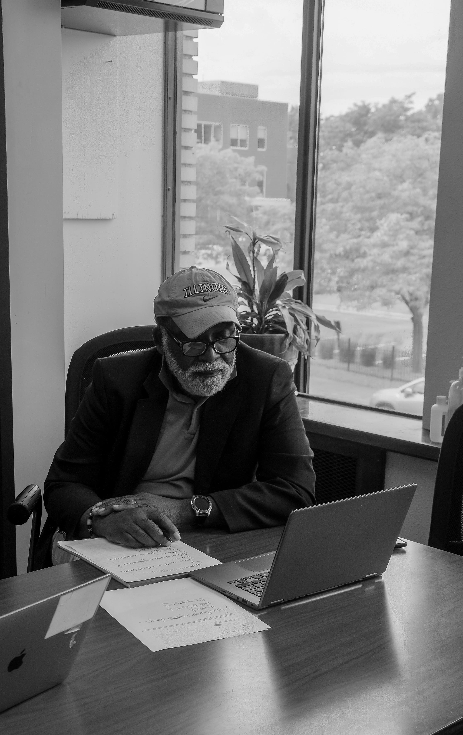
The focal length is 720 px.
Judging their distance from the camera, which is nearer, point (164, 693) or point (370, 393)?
point (164, 693)

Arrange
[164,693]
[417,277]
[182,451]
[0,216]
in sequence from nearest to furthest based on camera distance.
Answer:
[164,693], [182,451], [0,216], [417,277]

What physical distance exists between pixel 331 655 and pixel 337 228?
2.27 meters

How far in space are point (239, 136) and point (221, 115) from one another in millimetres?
126

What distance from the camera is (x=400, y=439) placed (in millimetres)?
2508

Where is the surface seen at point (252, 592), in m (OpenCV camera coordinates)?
(0.04, 0.40, 1.30)

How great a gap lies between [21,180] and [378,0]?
5.24 ft

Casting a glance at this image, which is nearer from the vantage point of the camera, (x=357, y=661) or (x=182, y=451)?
(x=357, y=661)

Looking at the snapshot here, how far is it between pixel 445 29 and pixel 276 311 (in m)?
1.23

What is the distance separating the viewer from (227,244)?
341 cm

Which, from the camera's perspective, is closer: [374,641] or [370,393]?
[374,641]

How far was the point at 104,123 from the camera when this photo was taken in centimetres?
292

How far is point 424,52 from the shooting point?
9.11ft

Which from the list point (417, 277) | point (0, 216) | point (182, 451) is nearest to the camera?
point (182, 451)

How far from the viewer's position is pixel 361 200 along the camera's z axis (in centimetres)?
303

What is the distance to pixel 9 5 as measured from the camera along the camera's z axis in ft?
7.70

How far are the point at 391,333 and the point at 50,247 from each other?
54.9 inches

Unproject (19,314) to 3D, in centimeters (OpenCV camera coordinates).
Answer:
(-73, -18, 250)

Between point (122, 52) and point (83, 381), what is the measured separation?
1.55 m

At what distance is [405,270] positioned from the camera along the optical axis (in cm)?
291

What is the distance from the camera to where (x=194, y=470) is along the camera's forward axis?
1.93 metres

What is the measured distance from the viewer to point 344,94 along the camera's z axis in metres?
3.03

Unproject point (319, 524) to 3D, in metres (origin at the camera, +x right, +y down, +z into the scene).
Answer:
(0.15, 0.26, 1.23)
